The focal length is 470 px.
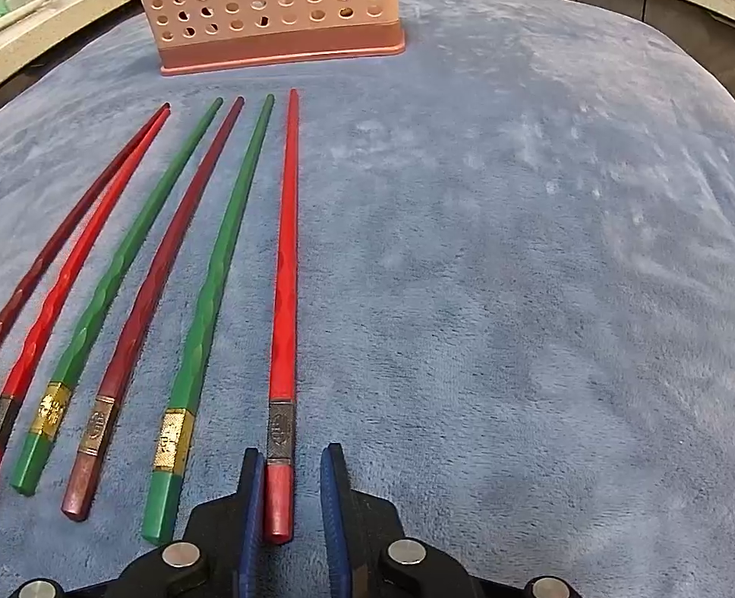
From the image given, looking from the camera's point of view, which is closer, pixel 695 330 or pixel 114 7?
pixel 695 330

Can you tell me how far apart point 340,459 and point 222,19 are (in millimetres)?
303

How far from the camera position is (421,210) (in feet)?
0.604

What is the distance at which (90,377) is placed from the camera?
139 millimetres

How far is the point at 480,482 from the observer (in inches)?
4.54

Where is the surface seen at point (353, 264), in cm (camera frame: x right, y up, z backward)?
(-0.5, 1.2, -16.7)

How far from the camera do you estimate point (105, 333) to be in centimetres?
15.0

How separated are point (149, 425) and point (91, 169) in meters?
0.175

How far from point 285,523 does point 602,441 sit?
0.092 metres

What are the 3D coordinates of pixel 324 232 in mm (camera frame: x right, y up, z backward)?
(-16, 25, -178)

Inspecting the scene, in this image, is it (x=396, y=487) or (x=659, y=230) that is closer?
(x=396, y=487)

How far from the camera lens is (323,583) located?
99 mm

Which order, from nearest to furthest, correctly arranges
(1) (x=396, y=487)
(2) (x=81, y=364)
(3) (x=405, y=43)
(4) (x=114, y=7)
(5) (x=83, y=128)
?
1. (1) (x=396, y=487)
2. (2) (x=81, y=364)
3. (5) (x=83, y=128)
4. (3) (x=405, y=43)
5. (4) (x=114, y=7)

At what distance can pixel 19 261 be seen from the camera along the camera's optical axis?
0.182m

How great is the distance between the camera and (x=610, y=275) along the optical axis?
160 millimetres

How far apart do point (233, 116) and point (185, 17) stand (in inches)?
4.77

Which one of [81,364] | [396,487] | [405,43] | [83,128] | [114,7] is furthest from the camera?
[114,7]

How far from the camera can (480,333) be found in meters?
0.146

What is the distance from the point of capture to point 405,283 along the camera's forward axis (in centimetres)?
16.0

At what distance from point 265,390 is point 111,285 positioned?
80 millimetres

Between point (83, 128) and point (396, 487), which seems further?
point (83, 128)

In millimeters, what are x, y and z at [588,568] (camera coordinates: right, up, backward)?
(60, -66, -98)

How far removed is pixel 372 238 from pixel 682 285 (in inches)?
4.95
